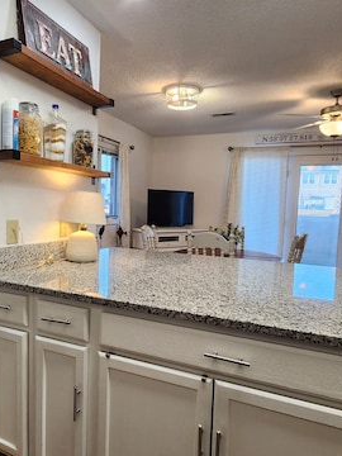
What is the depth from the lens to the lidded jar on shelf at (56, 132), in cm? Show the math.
Edge pixels: (56, 103), (54, 159)
Physical size across the line of sight ≈ 28.2 cm
Size in pixels = sqrt((56 - 54)^2 + (159 - 103)^2) = 56 px
Focal length ≈ 330 px
Depth = focal length * physical size / size in pixels = 330 * 28.2 / 56 = 166.2 cm
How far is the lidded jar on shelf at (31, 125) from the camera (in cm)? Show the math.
Edge pixels: (31, 102), (29, 154)
Physical size across the line of sight ≈ 24.2 cm
Size in pixels = sqrt((31 - 29)^2 + (154 - 102)^2) = 52 px
Depth = focal length * physical size / size in pixels = 330 * 24.2 / 52 = 153.6 cm
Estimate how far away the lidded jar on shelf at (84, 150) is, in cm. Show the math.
Edge pixels: (83, 129), (83, 166)
Physical size across the line of sight ≈ 21.4 cm
Size in pixels = 166 - 129 = 37 px
Depth = focal length * physical size / size in pixels = 330 * 21.4 / 37 = 190.9 cm
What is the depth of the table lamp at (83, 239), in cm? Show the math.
Edge pixels: (79, 190), (88, 262)
Physical size across the line of sight ≈ 39.1 cm
Size in pixels = sqrt((88 - 79)^2 + (262 - 190)^2) = 73 px
Depth = focal length * physical size / size in pixels = 330 * 39.1 / 73 = 176.8 cm
